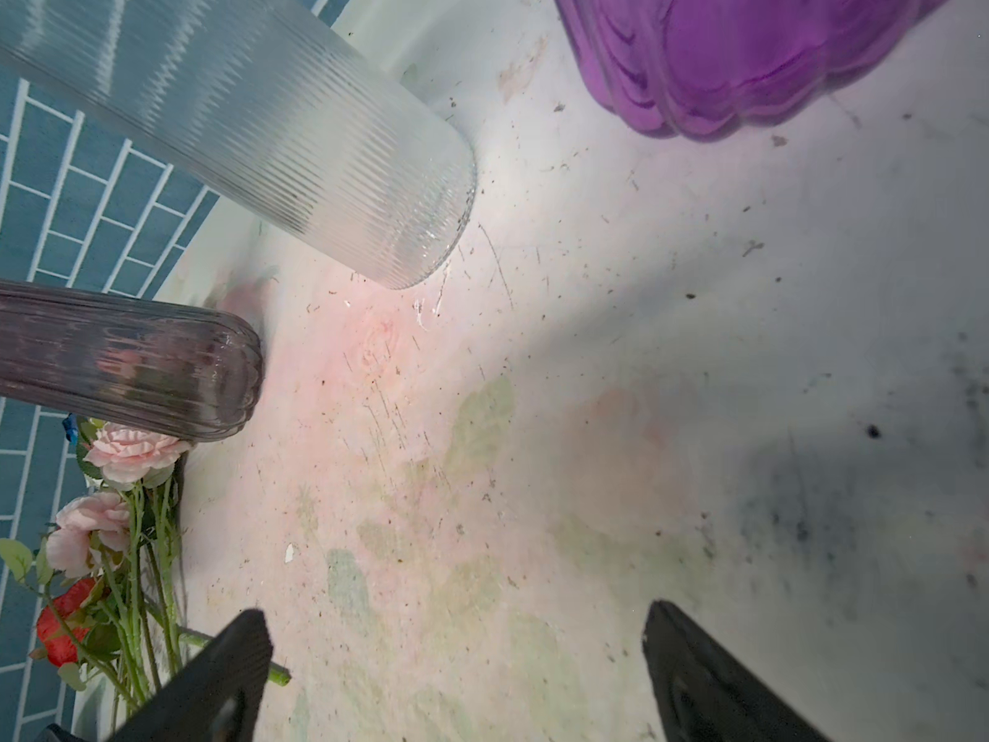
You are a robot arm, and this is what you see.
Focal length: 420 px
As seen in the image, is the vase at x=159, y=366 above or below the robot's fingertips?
above
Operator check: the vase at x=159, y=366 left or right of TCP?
left
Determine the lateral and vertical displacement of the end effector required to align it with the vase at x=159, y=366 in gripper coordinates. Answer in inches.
8.2 in left and 1.4 in down
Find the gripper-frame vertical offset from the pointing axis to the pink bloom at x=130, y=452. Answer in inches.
5.1 in down
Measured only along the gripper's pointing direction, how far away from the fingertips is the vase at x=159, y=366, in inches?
8.2 in
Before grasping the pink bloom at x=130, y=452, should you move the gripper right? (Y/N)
N
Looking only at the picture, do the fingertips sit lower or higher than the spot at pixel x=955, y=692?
higher
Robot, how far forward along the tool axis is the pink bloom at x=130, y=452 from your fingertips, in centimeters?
24.2 cm
